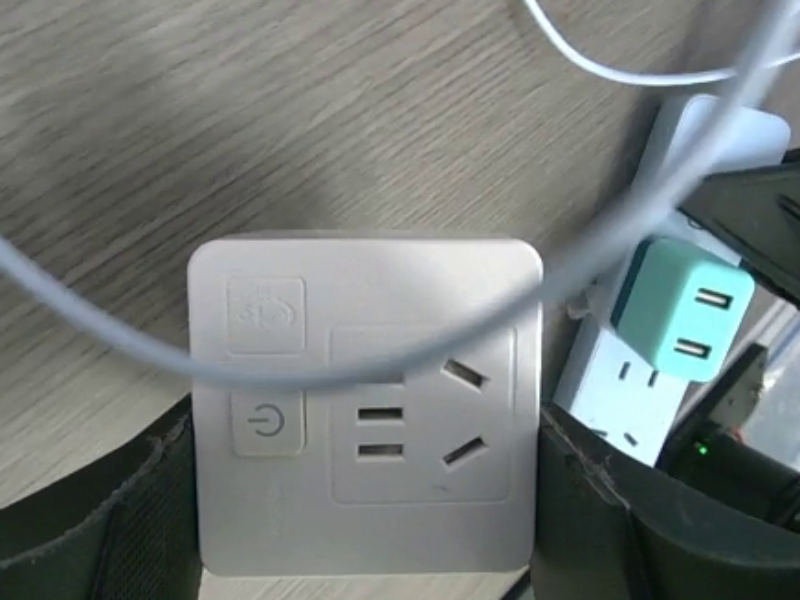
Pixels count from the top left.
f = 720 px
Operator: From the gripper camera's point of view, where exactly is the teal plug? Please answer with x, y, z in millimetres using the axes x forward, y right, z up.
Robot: 232, 95, 3
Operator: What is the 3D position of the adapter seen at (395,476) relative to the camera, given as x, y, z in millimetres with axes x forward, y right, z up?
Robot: 121, 1, -28
